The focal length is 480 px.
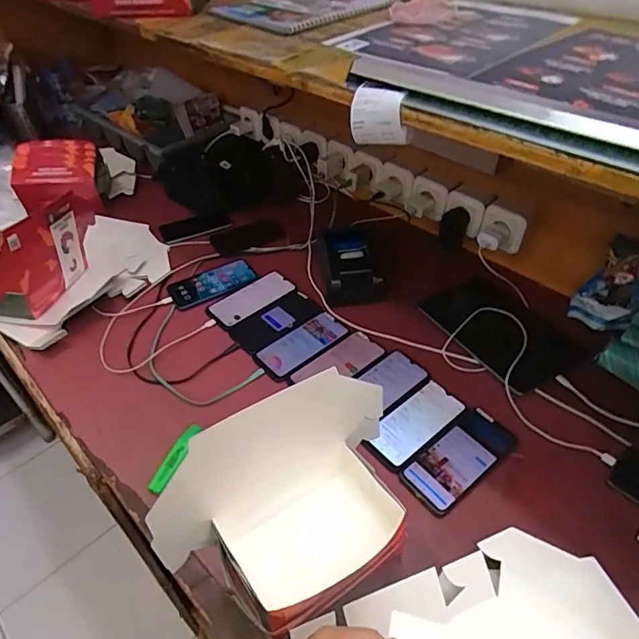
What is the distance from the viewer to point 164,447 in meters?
0.679

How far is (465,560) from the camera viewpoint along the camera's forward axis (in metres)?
0.524

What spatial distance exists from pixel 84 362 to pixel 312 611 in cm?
57.5

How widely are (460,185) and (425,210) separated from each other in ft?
0.260

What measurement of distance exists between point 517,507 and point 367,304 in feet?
1.402

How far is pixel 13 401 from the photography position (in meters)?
1.555

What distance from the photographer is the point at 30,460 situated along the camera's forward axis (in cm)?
159.0

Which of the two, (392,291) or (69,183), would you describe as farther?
(69,183)

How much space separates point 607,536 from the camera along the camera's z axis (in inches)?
22.66

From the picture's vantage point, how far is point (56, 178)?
1104mm

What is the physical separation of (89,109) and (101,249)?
611 millimetres

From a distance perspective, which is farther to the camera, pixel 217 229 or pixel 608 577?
pixel 217 229

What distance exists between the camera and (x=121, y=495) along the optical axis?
658mm

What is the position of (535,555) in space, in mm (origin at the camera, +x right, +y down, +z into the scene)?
(247, 270, 548)

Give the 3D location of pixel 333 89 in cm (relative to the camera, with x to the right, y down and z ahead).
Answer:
(1.6, -26.1, 54.3)

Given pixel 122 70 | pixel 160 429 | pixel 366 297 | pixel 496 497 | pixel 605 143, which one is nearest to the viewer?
pixel 605 143

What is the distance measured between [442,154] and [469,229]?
15.4cm

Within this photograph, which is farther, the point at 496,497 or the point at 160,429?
the point at 160,429

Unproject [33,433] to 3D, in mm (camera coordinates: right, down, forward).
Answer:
(-972, 389, 1629)

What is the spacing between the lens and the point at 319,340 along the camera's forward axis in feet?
2.754

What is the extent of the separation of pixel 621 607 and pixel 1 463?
172.8 centimetres

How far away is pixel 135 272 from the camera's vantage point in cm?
99.9

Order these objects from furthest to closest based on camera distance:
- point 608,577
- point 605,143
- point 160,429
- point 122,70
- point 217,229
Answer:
point 122,70 > point 217,229 > point 160,429 > point 608,577 > point 605,143
